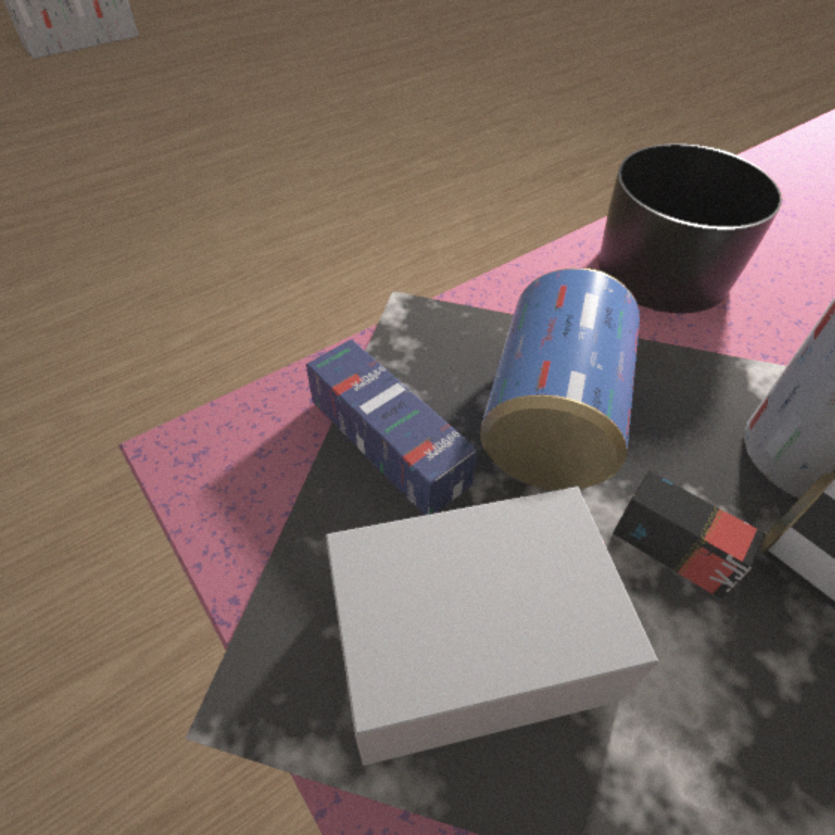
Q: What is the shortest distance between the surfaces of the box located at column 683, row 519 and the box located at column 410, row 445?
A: roughly 8cm
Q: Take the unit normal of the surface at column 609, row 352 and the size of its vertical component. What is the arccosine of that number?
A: roughly 28 deg
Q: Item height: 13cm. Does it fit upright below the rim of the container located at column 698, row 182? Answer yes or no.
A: no
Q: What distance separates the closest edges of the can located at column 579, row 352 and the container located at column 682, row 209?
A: roughly 7cm
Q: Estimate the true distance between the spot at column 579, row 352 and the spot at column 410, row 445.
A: roughly 10cm
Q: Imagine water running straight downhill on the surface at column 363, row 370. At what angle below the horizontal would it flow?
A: roughly 0 deg
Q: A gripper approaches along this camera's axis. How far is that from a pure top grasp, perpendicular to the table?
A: roughly 39 deg
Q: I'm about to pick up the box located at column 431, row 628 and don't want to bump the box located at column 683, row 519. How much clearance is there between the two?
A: roughly 3cm
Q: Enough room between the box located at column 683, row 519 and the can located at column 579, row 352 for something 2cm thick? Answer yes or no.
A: no
